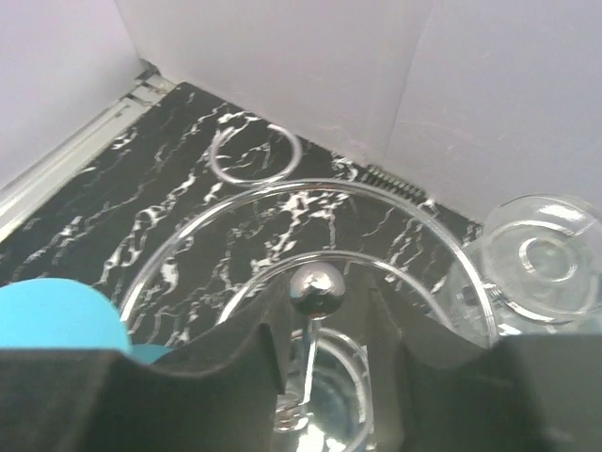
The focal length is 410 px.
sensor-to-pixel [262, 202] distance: 47.7 cm
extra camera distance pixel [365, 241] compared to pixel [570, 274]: 30.1 cm
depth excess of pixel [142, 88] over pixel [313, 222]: 14.8 cm
